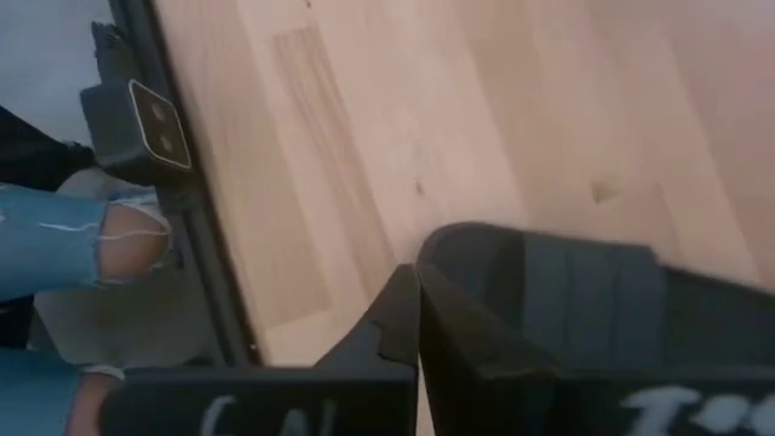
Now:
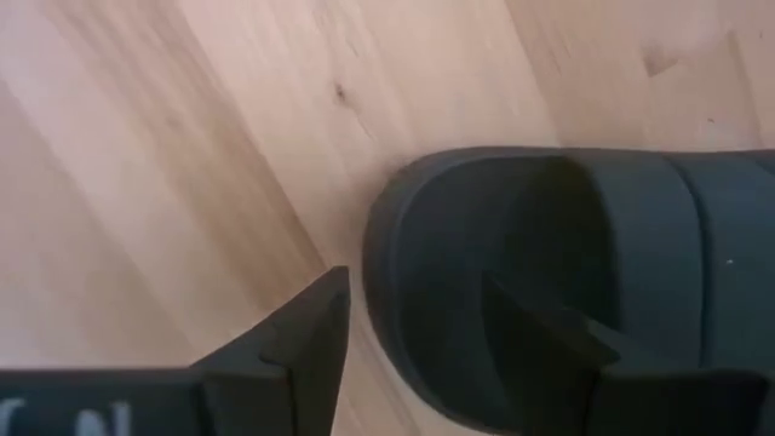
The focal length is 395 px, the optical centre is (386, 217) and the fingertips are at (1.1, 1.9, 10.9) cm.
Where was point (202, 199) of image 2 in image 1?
[350, 230]
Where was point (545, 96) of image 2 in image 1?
[525, 201]
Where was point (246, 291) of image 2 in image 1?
[360, 278]
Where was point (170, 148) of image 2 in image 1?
[339, 197]
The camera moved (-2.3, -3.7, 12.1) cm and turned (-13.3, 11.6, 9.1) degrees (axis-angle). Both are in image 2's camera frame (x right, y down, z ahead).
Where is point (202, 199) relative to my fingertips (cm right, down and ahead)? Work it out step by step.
Match in image 1: (350, 230)
Lens distortion: small
Corrected for the turn = (350, 230) rotated by (13.3, -11.6, -9.1) degrees = (260, 149)
Shift in x = 260 − 202 = 58 px
Pixels from centre = 260 − 386 = -126 px
Depth = (focal length × move right − pixels from centre × move ahead) ÷ shift = (395 × (-2.3) − (-126) × 12.1) ÷ 58 = (-908.5 − (-1524.6)) ÷ 58 = 616.1 ÷ 58 = 10.6 cm
Right of the camera = (x − centre x) × depth ÷ focal length = (202 − 386) × 10.6 ÷ 395 = -4.9 cm
Down from the camera = (y − centre y) × depth ÷ focal length = (199 − 217) × 10.6 ÷ 395 = -0.5 cm
Offset = (right, down, depth) − fingertips = (-4.9, -0.5, 10.6) − (1.1, 1.9, 10.9) = (-6.0, -2.4, -0.3) cm
Is that point where the fingertips would close? no
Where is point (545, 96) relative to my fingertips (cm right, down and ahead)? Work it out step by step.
Match in image 1: (525, 201)
Lens distortion: small
Corrected for the turn = (525, 201) rotated by (13.3, -11.6, -9.1) degrees = (432, 94)
Shift in x = 432 − 545 = -113 px
Pixels from centre = 432 − 386 = 46 px
Depth = (focal length × move right − pixels from centre × move ahead) ÷ shift = (395 × (-2.3) − 46 × 12.1) ÷ (-113) = (-908.5 − 556.6) ÷ (-113) = -1465.1 ÷ (-113) = 13.0 cm
Right of the camera = (x − centre x) × depth ÷ focal length = (545 − 386) × 13.0 ÷ 395 = 5.2 cm
Down from the camera = (y − centre y) × depth ÷ focal length = (96 − 217) × 13.0 ÷ 395 = -4.0 cm
Offset = (right, down, depth) − fingertips = (5.2, -4.0, 13.0) − (1.1, 1.9, 10.9) = (4.1, -5.9, 2.1) cm
Is that point where the fingertips would close? no
